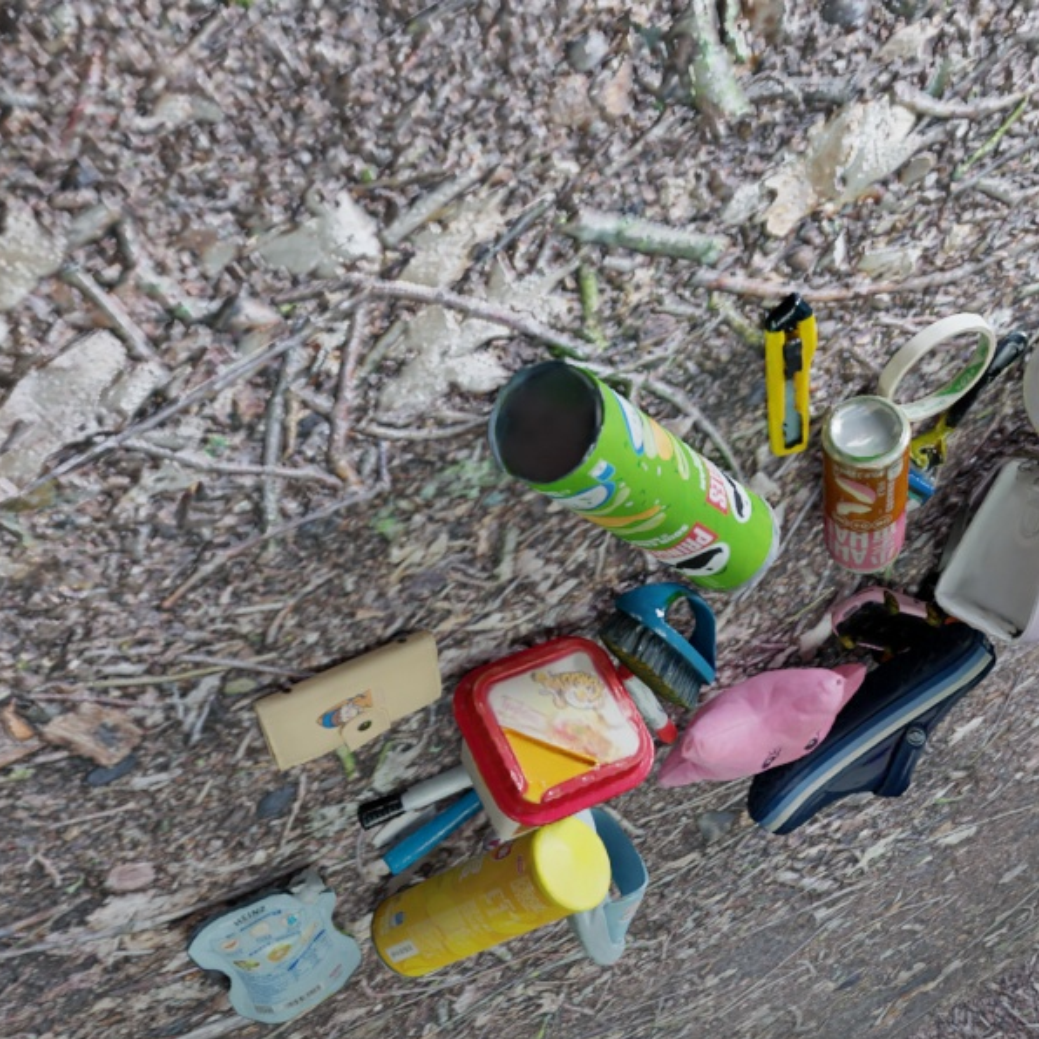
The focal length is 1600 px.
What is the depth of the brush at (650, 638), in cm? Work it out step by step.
Edges: (618, 596), (711, 683)
True size across the line of sight ≈ 9.0 cm
Apparent size = √((711 - 618)² + (683 - 596)²) = 127 px
Distance from the camera = focal length × true size / apparent size = 1600 × 9.0 / 127 = 113.4 cm
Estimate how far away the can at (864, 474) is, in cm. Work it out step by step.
Edges: (864, 394), (864, 574)
True size across the line of sight ≈ 12.2 cm
Apparent size = 574 - 394 = 180 px
Distance from the camera = focal length × true size / apparent size = 1600 × 12.2 / 180 = 108.4 cm
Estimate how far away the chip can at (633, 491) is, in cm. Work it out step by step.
Edges: (498, 392), (771, 565)
True size across the line of sight ≈ 18.7 cm
Apparent size = √((771 - 498)² + (565 - 392)²) = 323 px
Distance from the camera = focal length × true size / apparent size = 1600 × 18.7 / 323 = 92.6 cm
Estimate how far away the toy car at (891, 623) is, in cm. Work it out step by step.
Edges: (834, 632), (939, 625)
True size across the line of sight ≈ 8.6 cm
Apparent size = √((939 - 834)² + (632 - 625)²) = 105 px
Distance from the camera = focal length × true size / apparent size = 1600 × 8.6 / 105 = 131.0 cm
